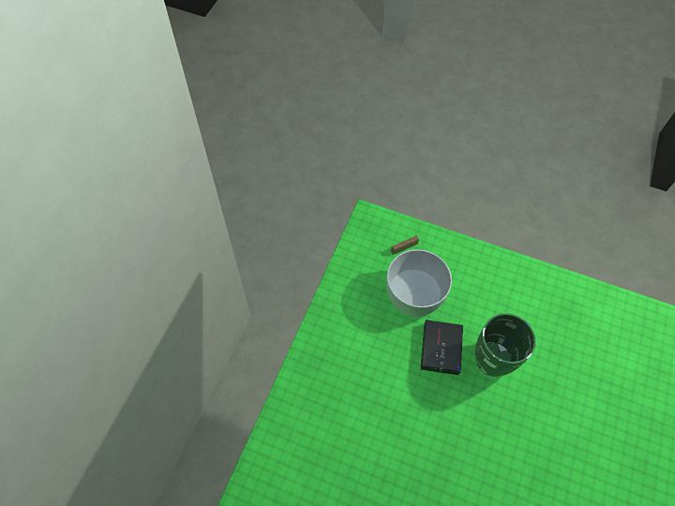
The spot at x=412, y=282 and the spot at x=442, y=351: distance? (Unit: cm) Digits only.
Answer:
14.1
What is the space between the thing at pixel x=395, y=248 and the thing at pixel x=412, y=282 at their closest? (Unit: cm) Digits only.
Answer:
3.5
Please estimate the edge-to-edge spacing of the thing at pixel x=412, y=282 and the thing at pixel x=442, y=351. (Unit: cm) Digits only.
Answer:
0.8
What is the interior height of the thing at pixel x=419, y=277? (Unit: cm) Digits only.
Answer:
5.7
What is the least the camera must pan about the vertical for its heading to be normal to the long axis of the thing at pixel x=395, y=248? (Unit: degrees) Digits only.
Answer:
27
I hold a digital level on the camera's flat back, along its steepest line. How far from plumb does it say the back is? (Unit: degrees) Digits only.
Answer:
61
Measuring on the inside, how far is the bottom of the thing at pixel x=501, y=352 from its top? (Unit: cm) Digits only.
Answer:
9.7
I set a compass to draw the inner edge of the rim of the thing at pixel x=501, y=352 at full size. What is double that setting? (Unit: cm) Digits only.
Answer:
7.6
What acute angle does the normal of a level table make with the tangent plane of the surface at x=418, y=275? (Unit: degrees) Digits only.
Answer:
89
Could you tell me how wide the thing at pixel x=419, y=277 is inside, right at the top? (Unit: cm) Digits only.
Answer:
10.5
